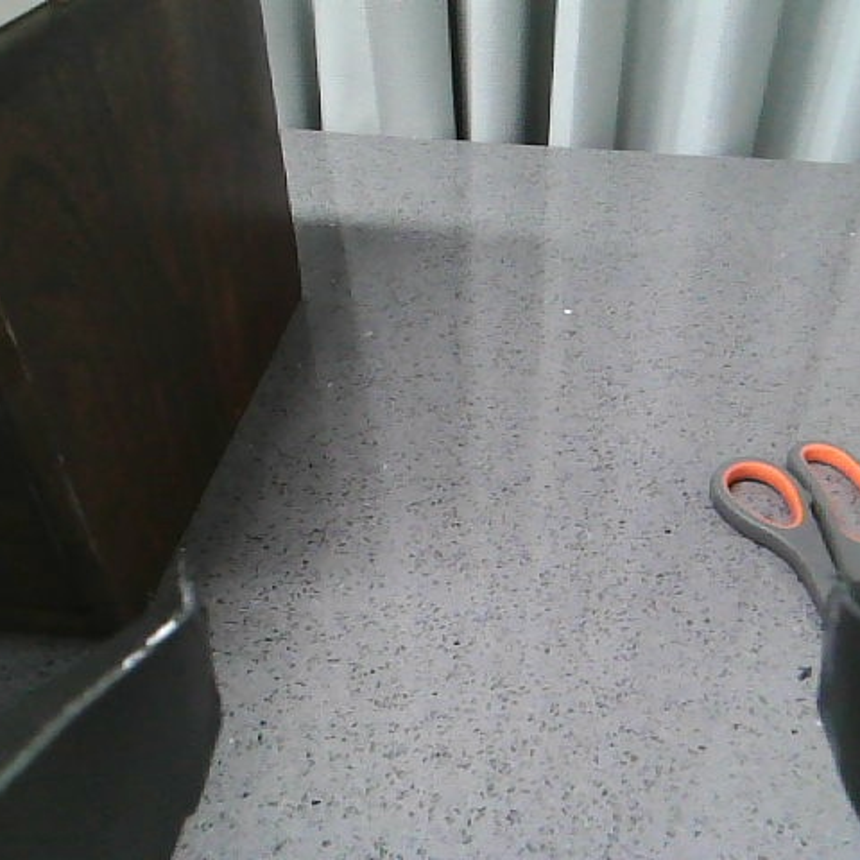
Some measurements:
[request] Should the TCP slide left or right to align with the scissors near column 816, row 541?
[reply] Right.
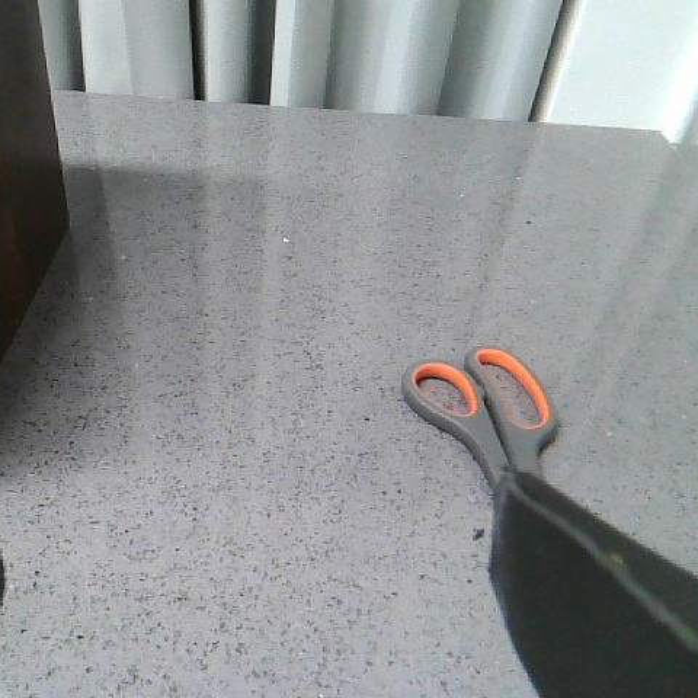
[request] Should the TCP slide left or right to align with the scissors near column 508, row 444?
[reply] Right.
